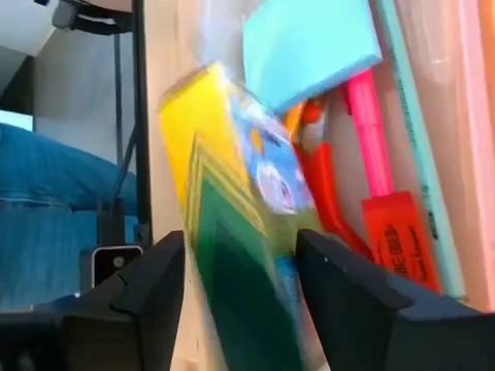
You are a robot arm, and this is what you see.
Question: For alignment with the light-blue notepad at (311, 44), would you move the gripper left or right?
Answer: right

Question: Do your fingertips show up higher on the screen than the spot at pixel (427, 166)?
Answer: no

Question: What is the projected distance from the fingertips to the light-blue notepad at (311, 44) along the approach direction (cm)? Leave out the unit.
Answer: 7.5

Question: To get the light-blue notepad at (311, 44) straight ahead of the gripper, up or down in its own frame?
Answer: up

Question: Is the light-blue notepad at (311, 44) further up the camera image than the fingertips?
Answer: yes

